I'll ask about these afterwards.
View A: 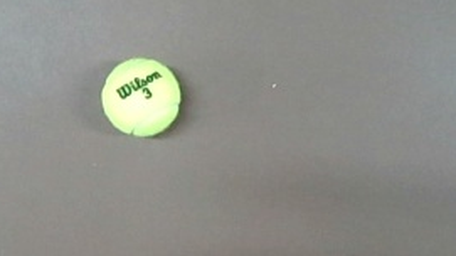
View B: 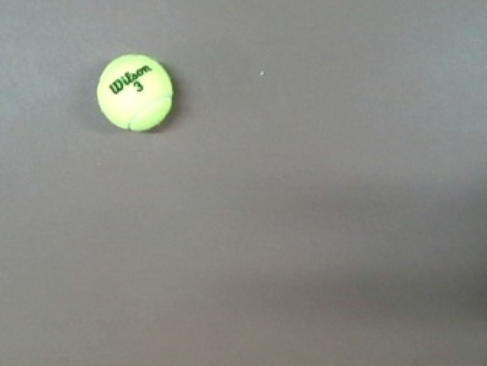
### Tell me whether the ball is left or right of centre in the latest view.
left

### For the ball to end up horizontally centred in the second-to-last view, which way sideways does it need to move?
right

